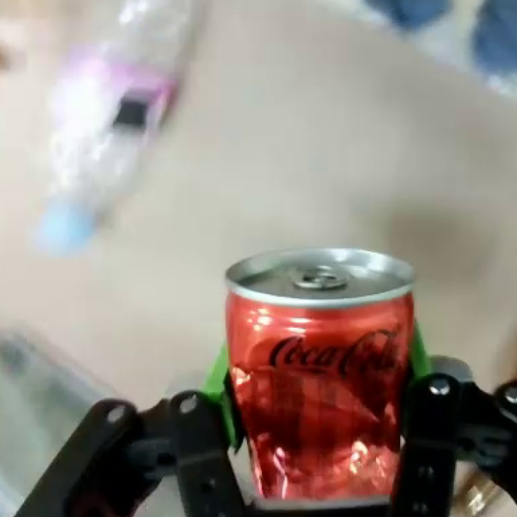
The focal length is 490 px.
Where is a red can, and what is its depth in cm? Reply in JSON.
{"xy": [320, 349], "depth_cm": 10.8}
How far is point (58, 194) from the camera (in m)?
0.264
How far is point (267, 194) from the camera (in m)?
0.235
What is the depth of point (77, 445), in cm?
9.1
